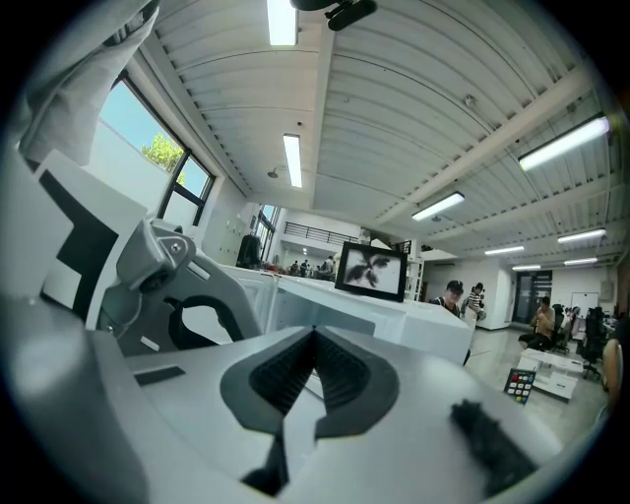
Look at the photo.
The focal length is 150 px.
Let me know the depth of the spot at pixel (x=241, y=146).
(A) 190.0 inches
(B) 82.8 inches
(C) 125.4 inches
(B) 82.8 inches
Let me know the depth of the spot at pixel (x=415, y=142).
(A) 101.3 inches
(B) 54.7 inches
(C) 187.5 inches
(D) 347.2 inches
(B) 54.7 inches
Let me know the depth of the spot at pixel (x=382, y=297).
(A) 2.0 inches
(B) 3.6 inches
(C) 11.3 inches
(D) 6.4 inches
(C) 11.3 inches
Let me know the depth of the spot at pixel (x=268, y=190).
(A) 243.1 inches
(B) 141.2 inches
(B) 141.2 inches
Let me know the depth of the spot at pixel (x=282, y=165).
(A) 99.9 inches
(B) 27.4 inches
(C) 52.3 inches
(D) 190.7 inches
(A) 99.9 inches
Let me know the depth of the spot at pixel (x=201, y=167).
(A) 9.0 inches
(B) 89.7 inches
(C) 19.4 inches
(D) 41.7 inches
(B) 89.7 inches
